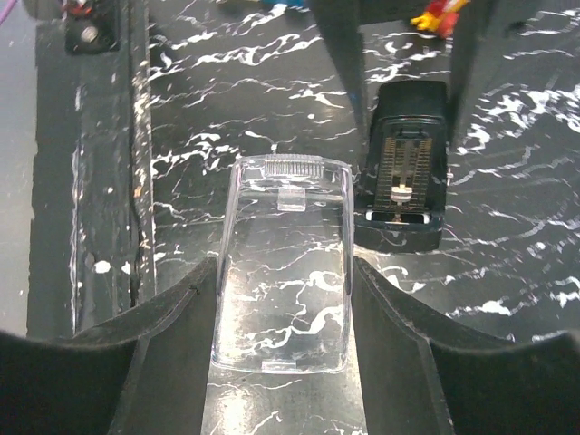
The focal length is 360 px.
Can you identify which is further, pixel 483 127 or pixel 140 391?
pixel 483 127

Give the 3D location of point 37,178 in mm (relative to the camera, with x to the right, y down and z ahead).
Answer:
(-307, -52, 427)

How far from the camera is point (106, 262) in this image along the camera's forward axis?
404 millimetres

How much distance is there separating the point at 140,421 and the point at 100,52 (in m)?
0.518

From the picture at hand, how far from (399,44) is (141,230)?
382 mm

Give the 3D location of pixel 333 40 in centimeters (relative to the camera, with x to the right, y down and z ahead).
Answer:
(2.0, -8.6, 16.8)

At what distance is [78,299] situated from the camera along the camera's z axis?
1.296ft

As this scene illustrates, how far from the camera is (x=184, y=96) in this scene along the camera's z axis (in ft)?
1.435

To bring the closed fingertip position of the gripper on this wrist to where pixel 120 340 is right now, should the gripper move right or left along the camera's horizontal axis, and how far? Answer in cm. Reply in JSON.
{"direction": "left", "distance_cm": 3.1}

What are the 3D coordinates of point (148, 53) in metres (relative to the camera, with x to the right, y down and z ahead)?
(-0.183, -0.216, 0.453)

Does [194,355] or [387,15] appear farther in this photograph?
[387,15]

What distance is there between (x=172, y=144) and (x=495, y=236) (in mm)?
380

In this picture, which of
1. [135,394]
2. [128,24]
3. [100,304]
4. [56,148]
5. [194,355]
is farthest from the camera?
[128,24]

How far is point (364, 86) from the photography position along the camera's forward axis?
7.59 inches

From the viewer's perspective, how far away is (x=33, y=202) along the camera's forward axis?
42.1cm

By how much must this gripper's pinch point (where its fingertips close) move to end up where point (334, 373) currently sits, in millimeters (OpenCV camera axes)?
(47, 136, 213)

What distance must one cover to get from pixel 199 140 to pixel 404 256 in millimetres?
271

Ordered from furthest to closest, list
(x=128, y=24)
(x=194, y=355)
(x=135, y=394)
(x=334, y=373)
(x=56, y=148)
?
1. (x=128, y=24)
2. (x=56, y=148)
3. (x=334, y=373)
4. (x=194, y=355)
5. (x=135, y=394)

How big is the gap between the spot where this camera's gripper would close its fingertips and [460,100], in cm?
13.4

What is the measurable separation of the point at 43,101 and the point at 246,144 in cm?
27.2

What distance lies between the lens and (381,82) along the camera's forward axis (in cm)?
42.5

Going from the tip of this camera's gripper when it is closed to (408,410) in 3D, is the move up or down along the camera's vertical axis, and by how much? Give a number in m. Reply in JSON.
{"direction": "down", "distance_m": 0.020}

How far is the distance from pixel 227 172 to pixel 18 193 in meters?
0.256

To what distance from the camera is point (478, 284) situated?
14.60 inches

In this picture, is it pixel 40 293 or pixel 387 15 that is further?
pixel 40 293

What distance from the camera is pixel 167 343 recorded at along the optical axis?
0.079 metres

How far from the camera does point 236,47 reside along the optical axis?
44.7 centimetres
